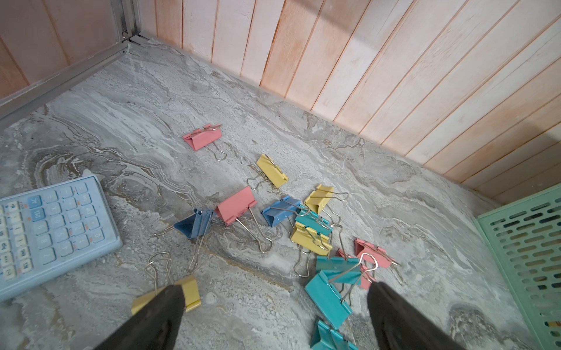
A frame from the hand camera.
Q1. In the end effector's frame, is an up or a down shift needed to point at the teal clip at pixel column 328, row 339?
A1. Down.

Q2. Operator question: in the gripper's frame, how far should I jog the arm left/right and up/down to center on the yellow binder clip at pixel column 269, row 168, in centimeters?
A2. 0.9 cm to the left, 3.1 cm down.

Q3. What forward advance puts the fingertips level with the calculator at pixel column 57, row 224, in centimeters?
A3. ~7.2 cm.

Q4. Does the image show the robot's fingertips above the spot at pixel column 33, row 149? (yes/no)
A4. No.

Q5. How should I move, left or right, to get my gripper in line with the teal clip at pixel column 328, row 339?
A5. Right.

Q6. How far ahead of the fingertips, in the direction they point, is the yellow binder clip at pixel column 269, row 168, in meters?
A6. ~0.206 m.

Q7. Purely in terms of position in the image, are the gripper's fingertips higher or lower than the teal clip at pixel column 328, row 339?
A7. Higher.

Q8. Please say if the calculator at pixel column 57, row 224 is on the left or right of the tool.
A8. Left.

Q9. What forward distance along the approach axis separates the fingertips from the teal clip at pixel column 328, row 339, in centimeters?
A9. ~4.5 cm.

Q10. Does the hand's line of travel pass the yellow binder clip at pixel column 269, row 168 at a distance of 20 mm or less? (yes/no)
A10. No.

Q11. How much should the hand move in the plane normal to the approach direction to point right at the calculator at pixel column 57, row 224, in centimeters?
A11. 18.8 cm to the left, 2.1 cm down.

